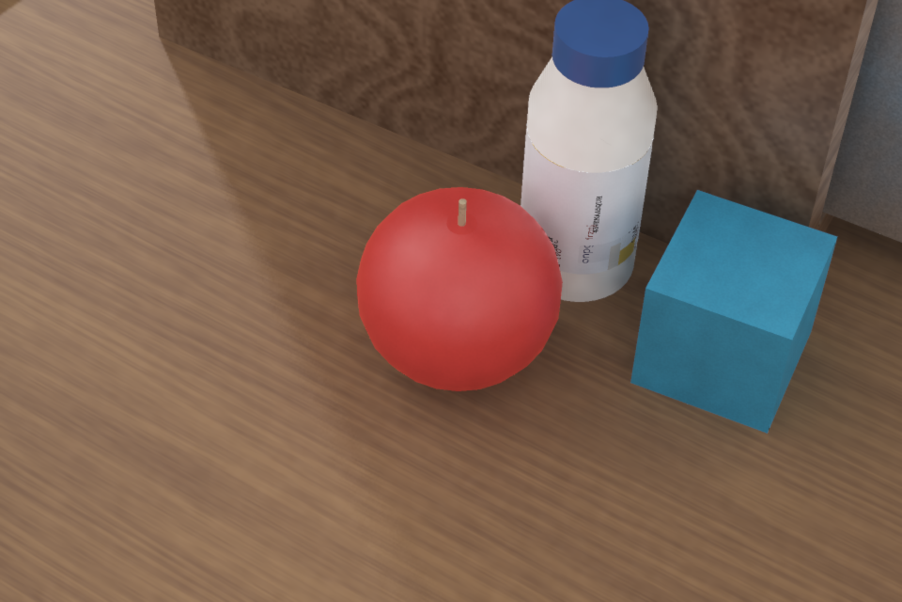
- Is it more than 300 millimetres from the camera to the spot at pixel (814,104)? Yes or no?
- Yes.
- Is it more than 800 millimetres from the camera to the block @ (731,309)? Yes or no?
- No.
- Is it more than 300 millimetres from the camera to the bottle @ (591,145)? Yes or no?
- Yes.
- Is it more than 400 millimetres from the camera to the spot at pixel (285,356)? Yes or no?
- Yes.
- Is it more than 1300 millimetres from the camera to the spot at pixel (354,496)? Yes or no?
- No.
